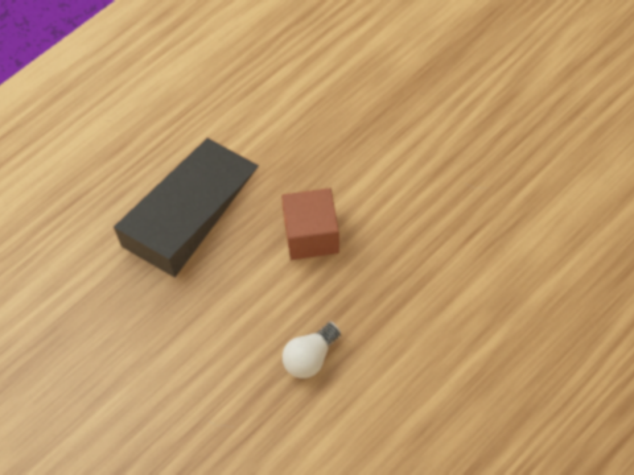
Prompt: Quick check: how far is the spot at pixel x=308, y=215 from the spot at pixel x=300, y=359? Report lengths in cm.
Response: approximately 9.0 centimetres

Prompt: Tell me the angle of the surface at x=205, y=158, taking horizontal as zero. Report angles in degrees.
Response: approximately 16°

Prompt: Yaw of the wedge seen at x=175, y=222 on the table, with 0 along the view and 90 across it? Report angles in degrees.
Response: approximately 35°

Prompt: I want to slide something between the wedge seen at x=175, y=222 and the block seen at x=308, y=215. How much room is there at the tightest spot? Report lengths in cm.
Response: approximately 3.4 centimetres

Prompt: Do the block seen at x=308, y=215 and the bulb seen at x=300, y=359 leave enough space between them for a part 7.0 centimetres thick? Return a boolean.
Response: false

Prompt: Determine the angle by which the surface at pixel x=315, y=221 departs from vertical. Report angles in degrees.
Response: approximately 90°

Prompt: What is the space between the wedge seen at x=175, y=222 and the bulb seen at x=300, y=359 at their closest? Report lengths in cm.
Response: approximately 8.7 centimetres

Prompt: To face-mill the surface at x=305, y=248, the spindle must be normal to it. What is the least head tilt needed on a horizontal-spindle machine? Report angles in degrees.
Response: approximately 0°

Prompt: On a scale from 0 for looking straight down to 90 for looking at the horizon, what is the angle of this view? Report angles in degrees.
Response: approximately 27°

